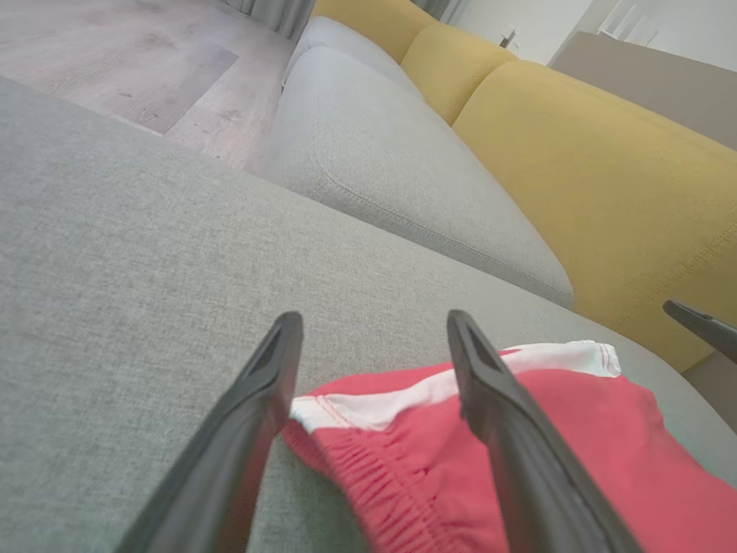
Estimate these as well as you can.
the spot at pixel (369, 150) observed depth	570 mm.
distance camera to the spot at pixel (590, 110)	913 mm.
the spot at pixel (652, 385) distance to camera	396 mm.
distance from camera to the spot at pixel (698, 355)	734 mm.
the spot at pixel (275, 68) camera range	2133 mm.
the spot at pixel (369, 150) to the spot at pixel (698, 355) straight line	781 mm.
depth reading for the spot at pixel (172, 24)	1774 mm.
